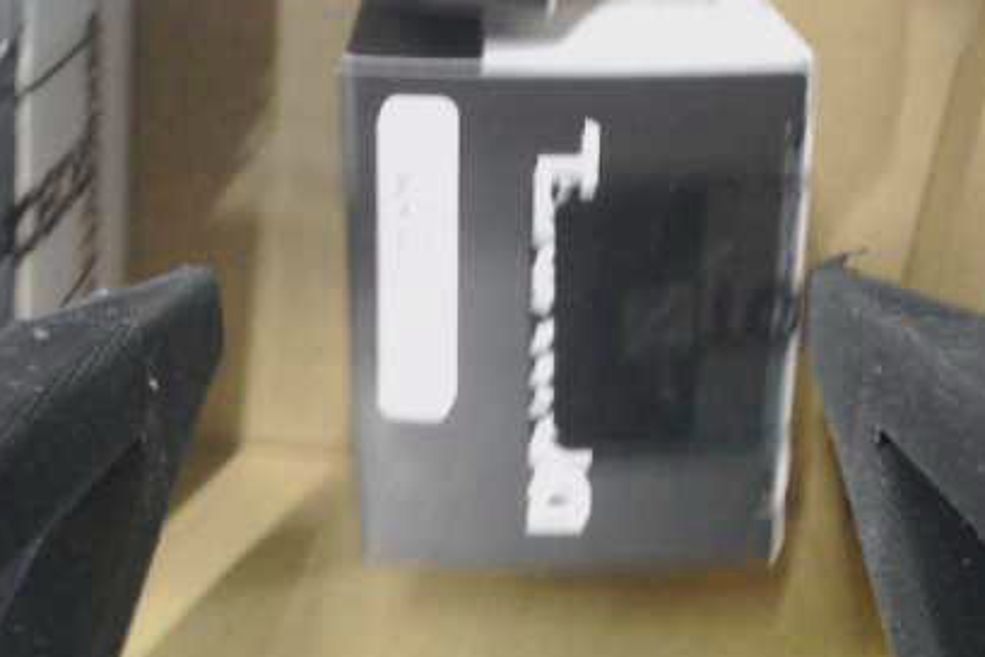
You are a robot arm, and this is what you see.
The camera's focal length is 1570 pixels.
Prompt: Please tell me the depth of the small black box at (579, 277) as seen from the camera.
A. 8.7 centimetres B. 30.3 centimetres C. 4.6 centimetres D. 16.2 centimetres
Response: D

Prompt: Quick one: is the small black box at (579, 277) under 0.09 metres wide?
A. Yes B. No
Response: A

